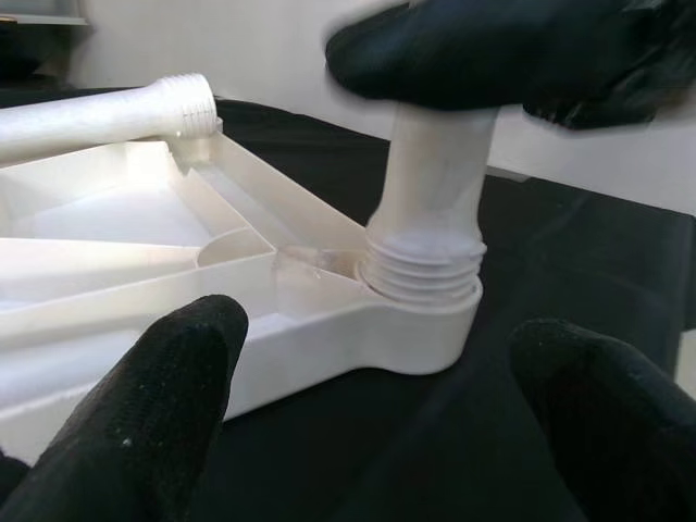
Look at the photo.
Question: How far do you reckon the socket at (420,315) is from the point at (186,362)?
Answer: ~12.5 cm

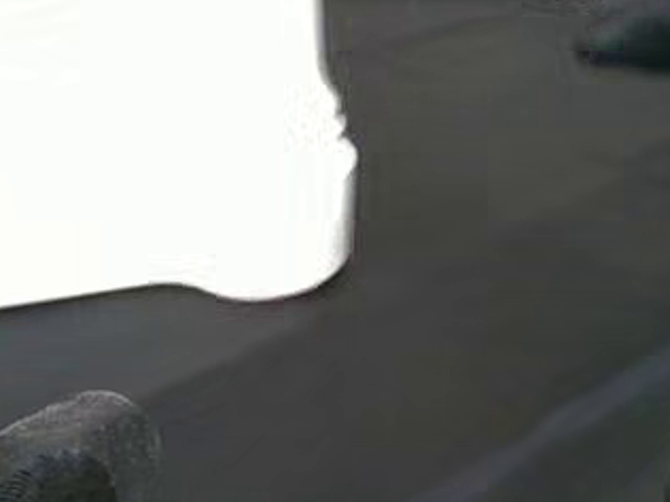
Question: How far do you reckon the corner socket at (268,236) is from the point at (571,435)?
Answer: ~10.8 cm

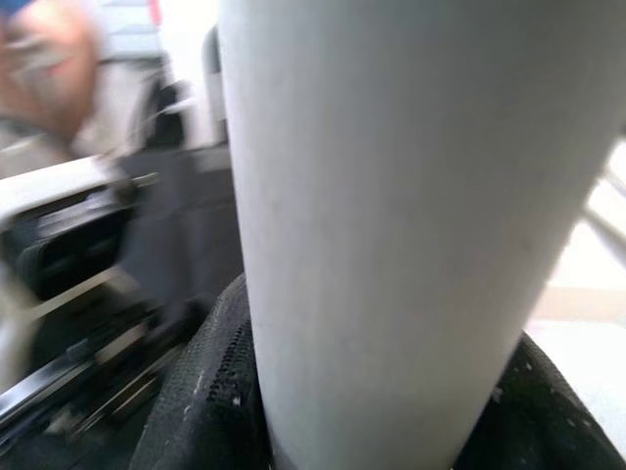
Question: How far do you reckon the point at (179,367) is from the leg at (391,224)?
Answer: ~3.9 cm

